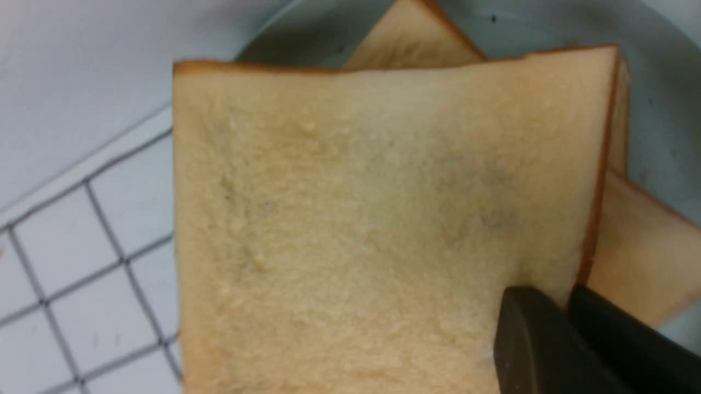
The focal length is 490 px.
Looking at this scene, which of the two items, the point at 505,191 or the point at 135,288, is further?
the point at 135,288

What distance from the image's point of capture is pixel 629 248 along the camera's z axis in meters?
0.129

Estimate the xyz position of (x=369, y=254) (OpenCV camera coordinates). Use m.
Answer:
(0.004, 0.013, 0.122)

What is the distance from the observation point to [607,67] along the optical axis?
0.110 meters

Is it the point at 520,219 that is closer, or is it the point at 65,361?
the point at 520,219

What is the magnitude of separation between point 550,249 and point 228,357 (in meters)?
0.084

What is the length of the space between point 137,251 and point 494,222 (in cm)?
15.7

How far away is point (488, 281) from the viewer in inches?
4.62

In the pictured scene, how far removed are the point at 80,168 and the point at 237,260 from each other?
13.0 centimetres

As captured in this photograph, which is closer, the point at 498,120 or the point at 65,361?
the point at 498,120

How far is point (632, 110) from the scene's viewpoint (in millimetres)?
152

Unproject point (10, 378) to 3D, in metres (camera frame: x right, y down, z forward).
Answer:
(-0.160, 0.082, 0.230)

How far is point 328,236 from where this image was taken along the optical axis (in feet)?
0.403

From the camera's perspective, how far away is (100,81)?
204 millimetres

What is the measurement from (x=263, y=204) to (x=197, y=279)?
0.026 metres

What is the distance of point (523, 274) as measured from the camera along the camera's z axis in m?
0.114

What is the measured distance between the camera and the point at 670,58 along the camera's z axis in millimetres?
144
